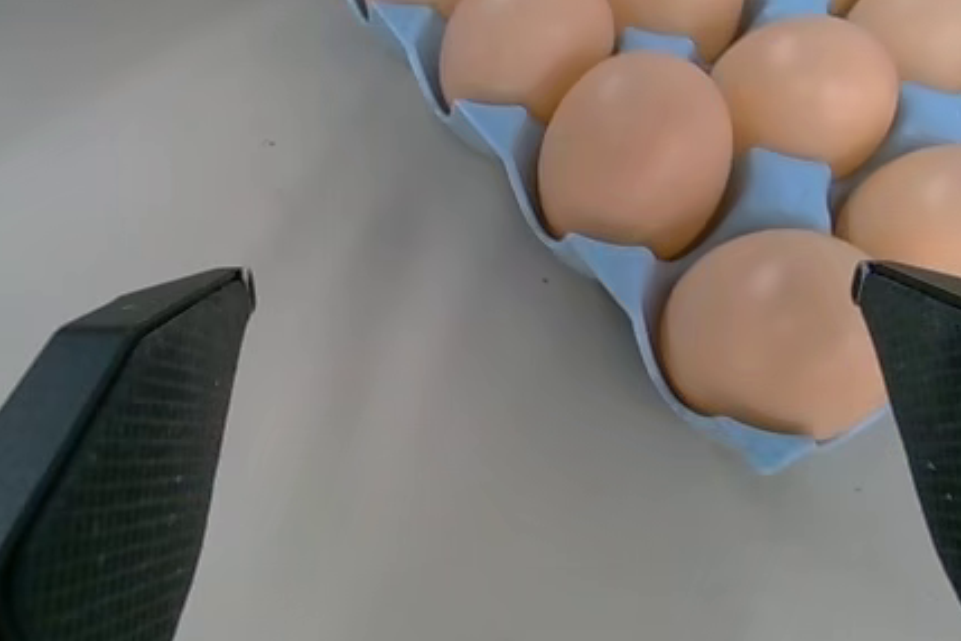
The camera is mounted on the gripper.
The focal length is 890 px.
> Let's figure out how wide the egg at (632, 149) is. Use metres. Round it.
0.04 metres
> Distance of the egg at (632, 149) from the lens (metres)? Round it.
0.18 metres
